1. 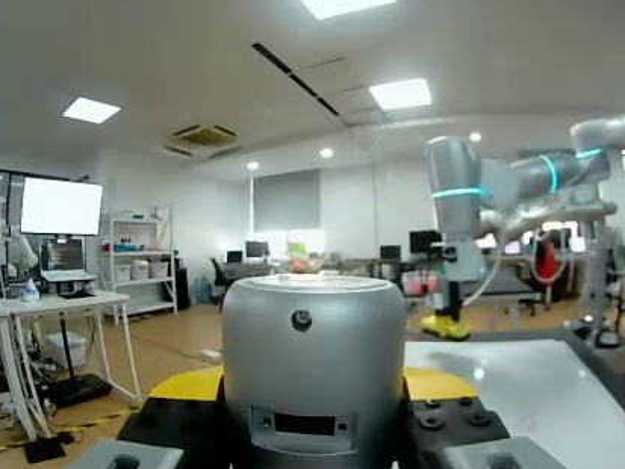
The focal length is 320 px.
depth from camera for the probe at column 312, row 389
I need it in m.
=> 0.07 metres
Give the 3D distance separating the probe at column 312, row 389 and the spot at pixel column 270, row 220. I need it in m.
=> 5.73 metres
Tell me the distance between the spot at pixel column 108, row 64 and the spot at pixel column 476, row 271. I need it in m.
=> 3.09 metres
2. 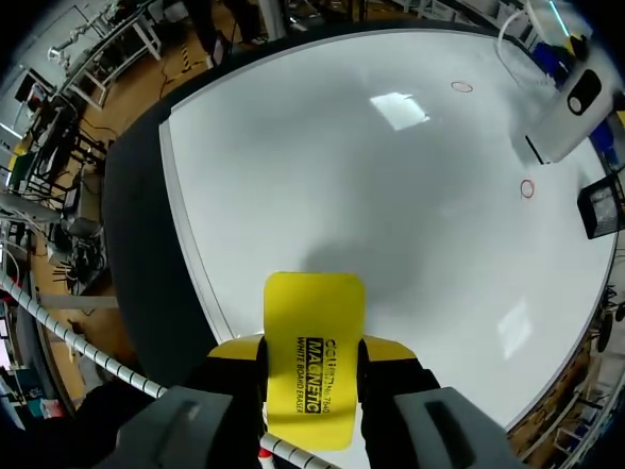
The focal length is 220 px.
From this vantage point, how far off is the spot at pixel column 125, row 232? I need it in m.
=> 0.20 metres
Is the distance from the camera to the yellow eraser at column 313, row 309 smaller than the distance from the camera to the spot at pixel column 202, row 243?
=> Yes
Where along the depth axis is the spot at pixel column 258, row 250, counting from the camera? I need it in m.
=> 0.18 metres
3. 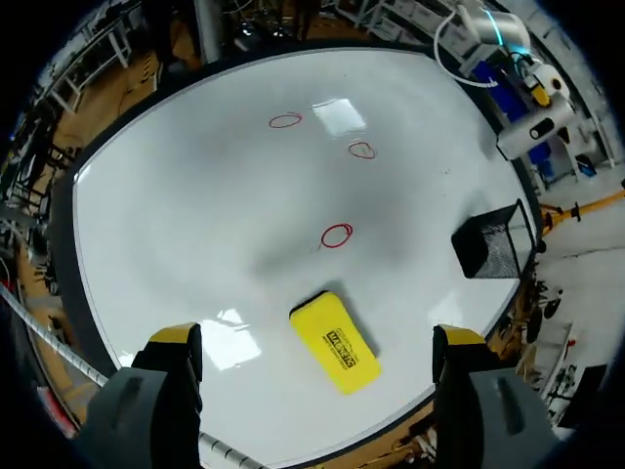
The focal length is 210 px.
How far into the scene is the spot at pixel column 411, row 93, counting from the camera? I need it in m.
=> 0.28 metres
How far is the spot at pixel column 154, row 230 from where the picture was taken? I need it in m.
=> 0.18 metres
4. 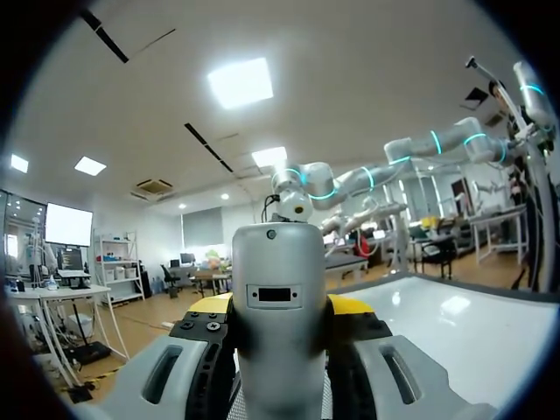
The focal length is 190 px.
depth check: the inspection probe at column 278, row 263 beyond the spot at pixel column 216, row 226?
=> No
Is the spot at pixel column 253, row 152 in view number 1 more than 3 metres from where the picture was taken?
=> Yes
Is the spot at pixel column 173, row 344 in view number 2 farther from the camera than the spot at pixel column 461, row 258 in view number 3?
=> No
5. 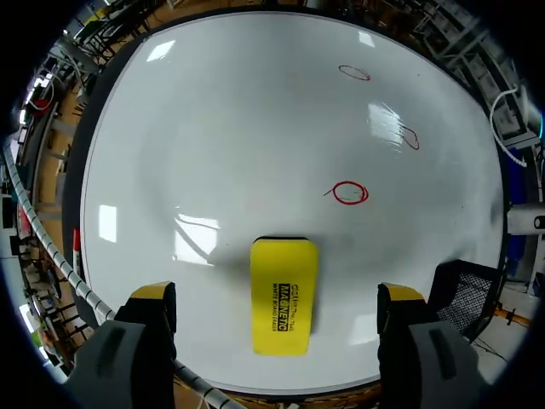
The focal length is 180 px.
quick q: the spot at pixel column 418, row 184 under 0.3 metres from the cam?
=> Yes
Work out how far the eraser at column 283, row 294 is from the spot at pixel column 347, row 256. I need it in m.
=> 0.07 metres
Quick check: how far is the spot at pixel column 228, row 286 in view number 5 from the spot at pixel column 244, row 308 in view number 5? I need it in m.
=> 0.03 metres
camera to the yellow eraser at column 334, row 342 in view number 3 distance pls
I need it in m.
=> 0.17 metres
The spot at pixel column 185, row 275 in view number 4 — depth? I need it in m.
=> 4.52 metres
